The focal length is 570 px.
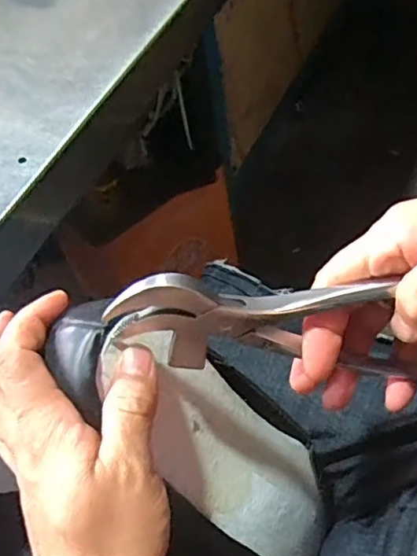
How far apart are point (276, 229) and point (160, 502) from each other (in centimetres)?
99.9

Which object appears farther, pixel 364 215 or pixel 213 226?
pixel 364 215

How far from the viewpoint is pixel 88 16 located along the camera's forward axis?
460 mm

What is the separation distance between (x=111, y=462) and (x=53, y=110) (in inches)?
10.05

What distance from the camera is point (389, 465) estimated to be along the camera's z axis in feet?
1.239

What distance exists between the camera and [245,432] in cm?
33.5

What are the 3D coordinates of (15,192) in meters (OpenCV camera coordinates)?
(-0.116, -0.051, 0.366)

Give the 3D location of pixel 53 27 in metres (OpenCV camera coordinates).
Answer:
(-0.114, -0.187, 0.455)

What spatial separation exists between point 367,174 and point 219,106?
492 millimetres

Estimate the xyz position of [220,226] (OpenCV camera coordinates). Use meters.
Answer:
(0.023, -0.078, 0.899)

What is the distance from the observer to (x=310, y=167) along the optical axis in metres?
1.274

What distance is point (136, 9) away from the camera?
18.27 inches

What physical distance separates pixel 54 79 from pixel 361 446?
34.0 cm

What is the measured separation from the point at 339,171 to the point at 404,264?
3.626 ft

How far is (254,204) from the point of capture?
119.0cm

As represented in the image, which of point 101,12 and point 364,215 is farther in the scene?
point 364,215

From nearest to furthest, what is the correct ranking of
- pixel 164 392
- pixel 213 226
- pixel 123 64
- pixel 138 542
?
pixel 138 542 → pixel 164 392 → pixel 123 64 → pixel 213 226

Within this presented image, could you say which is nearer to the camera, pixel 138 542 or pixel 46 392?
pixel 138 542

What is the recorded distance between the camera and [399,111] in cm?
134.1

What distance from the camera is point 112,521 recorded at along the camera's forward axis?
0.231 m

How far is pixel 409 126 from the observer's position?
1.353 metres

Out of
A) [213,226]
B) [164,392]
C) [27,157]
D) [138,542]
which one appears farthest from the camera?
[213,226]

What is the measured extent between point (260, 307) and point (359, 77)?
4.006 ft
